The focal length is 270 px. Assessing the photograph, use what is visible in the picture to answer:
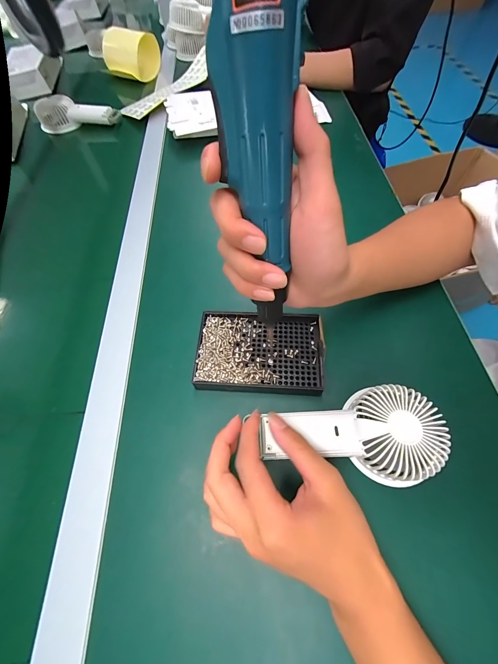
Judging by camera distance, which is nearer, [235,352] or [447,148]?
[235,352]

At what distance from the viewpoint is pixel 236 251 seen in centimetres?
17.7

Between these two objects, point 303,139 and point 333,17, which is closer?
point 303,139

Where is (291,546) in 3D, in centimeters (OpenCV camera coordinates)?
(2.7, 13.3, 16.7)

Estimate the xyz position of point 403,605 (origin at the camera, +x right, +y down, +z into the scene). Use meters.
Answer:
(0.101, 0.179, 0.176)

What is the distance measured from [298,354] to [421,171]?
1098 mm

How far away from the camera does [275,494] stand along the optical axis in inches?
7.07

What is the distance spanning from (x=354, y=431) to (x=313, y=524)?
3.55 inches

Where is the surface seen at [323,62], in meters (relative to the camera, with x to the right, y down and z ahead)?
(0.159, -0.575, 0.564)

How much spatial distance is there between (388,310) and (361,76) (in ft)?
1.925

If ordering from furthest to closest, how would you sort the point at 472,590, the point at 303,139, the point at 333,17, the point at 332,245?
the point at 333,17, the point at 472,590, the point at 332,245, the point at 303,139

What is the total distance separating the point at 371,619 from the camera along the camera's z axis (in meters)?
0.170

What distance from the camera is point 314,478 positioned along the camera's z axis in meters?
0.192

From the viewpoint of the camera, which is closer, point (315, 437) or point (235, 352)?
point (315, 437)

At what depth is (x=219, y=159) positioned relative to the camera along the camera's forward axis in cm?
15.4

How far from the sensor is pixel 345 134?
0.509 meters

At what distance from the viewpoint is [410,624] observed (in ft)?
0.566

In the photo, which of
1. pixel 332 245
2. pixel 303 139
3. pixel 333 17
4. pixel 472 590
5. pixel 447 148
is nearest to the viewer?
pixel 303 139

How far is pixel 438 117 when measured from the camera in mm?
1727

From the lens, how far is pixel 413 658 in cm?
16.1

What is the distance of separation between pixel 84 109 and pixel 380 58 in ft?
2.050

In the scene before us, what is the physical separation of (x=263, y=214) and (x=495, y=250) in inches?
10.48

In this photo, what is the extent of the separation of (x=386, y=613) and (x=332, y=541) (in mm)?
54
